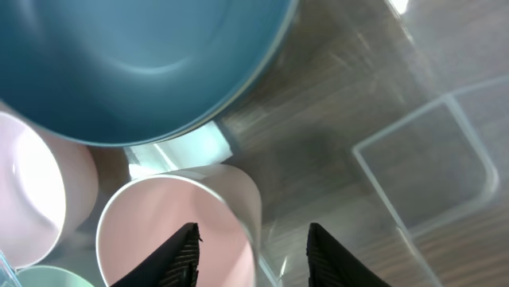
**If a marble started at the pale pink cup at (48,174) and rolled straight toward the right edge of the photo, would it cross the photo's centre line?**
Yes

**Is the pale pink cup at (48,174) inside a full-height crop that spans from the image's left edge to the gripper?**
Yes

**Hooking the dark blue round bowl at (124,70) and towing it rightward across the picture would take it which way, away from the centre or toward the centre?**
Toward the centre

